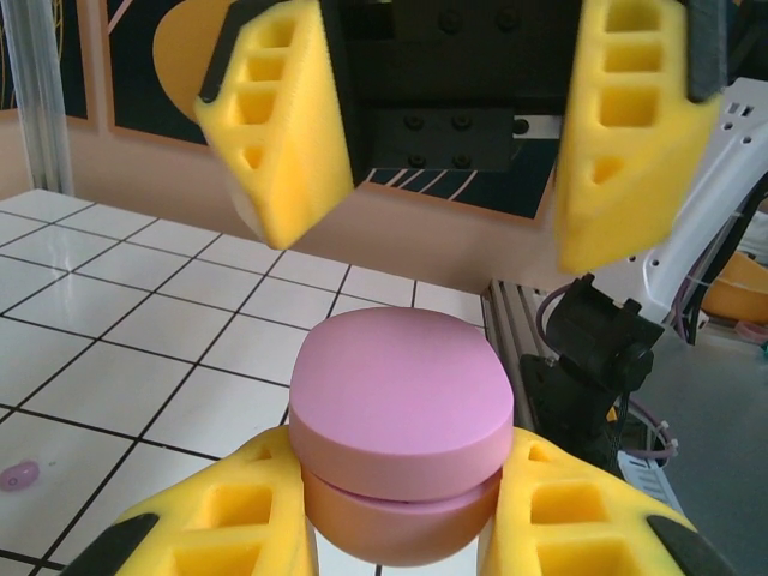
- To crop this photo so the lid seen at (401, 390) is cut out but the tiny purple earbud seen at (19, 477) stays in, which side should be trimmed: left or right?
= right
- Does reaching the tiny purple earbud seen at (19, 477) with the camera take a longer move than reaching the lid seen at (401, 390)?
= yes
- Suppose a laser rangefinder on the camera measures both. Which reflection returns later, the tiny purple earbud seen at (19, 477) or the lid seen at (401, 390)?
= the tiny purple earbud
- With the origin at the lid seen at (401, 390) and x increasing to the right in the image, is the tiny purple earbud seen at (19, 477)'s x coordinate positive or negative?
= negative
